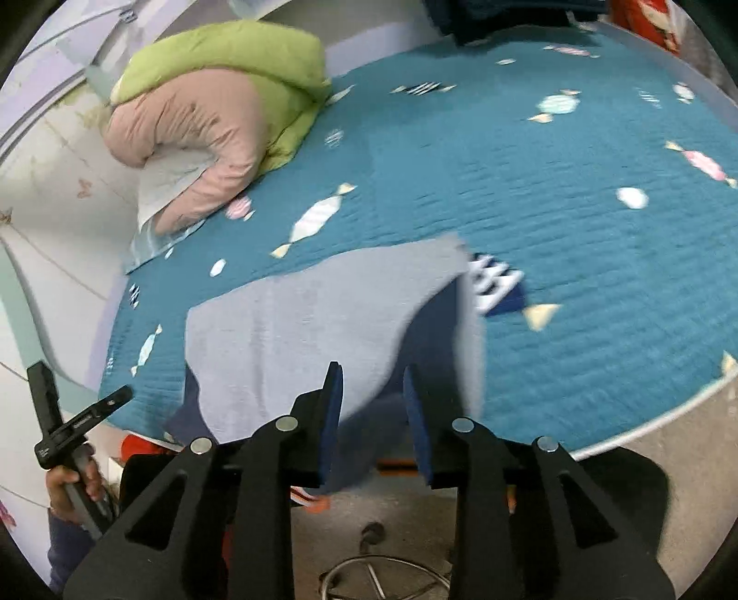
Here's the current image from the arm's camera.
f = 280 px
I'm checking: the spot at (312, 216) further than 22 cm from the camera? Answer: yes
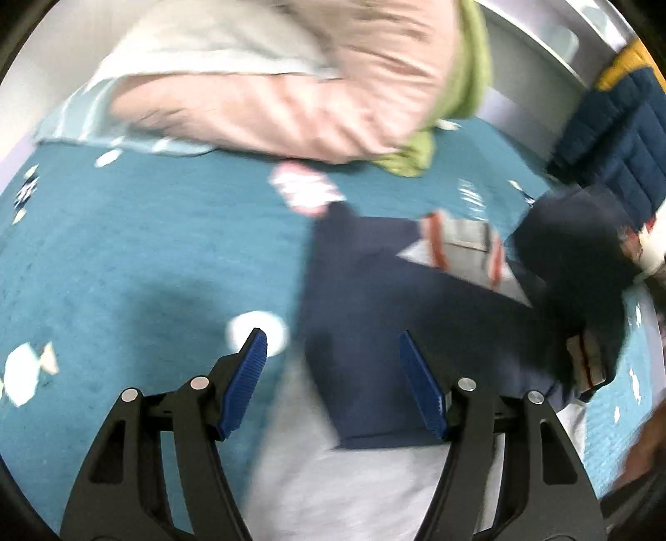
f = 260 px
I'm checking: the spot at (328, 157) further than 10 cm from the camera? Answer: yes
